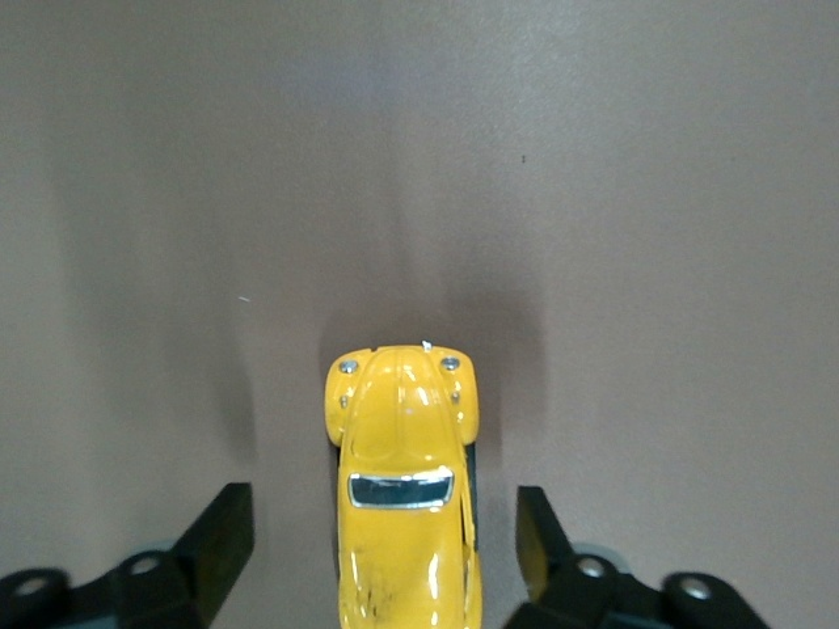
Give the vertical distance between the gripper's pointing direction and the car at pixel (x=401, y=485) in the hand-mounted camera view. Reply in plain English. Moving 1.7 centimetres up aligns it.
